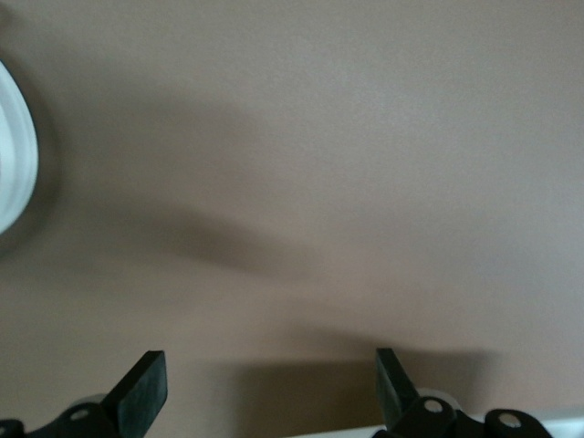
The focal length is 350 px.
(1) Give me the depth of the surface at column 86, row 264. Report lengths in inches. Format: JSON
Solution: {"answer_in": 9.5}
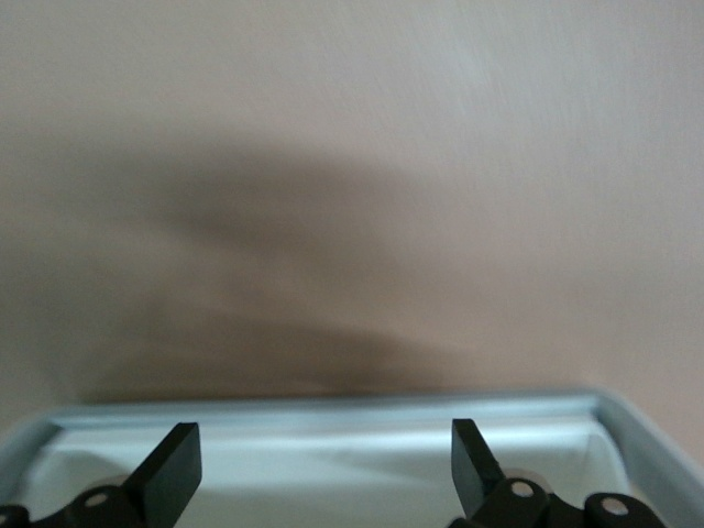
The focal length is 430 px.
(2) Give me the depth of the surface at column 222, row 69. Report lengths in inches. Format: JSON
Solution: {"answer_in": 6.4}
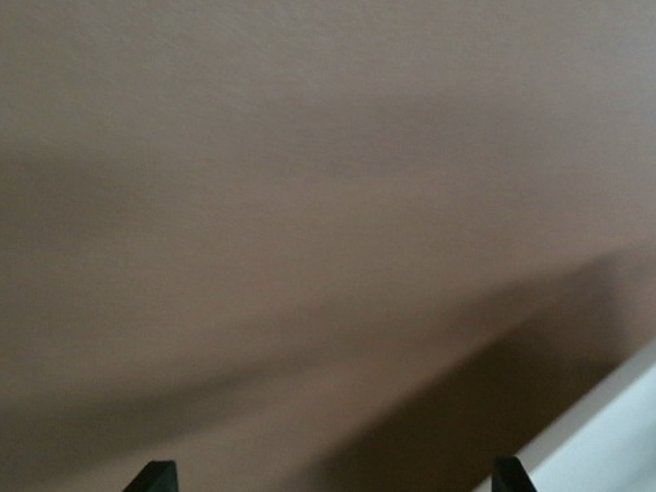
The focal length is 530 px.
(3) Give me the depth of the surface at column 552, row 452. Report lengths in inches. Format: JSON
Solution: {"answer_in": 8.3}
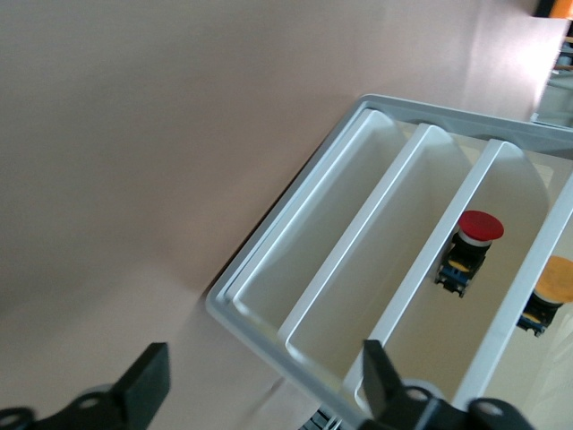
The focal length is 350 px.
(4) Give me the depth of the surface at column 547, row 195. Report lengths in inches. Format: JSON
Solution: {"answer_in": 12.2}
